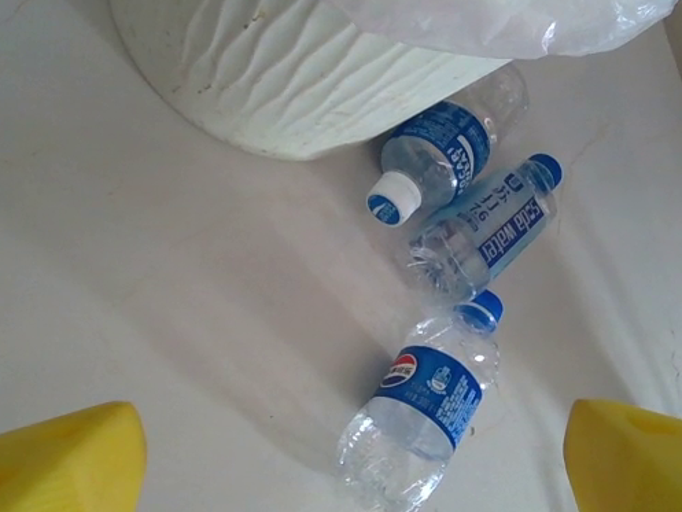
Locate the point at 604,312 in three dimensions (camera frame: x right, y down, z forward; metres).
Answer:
(0.237, 0.050, 0.485)

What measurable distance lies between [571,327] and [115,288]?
0.361 meters

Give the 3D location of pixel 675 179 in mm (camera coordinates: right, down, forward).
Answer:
(378, -87, 597)

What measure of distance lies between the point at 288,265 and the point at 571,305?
0.265m

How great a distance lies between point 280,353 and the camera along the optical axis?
0.326m

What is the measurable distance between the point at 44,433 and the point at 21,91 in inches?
10.39

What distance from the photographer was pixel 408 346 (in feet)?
1.135

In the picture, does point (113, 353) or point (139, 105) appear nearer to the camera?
point (113, 353)

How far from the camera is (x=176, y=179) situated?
0.315 meters

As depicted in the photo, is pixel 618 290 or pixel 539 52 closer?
pixel 539 52

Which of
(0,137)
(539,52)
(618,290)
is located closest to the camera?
(539,52)

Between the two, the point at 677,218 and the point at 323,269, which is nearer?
the point at 323,269

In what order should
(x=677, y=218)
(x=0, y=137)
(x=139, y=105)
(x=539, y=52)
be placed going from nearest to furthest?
(x=539, y=52), (x=0, y=137), (x=139, y=105), (x=677, y=218)

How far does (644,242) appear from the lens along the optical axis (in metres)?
0.539

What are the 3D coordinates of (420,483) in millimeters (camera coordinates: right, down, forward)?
(42, 120, 290)

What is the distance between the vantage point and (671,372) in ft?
1.694

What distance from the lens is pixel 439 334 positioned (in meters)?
0.349

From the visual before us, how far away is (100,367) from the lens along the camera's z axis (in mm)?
277

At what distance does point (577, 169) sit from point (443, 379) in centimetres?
29.9

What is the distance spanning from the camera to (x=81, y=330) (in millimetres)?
276

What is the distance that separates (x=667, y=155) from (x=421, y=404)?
48.2 cm

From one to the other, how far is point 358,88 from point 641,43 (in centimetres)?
54.5

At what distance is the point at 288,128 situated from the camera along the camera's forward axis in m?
0.301
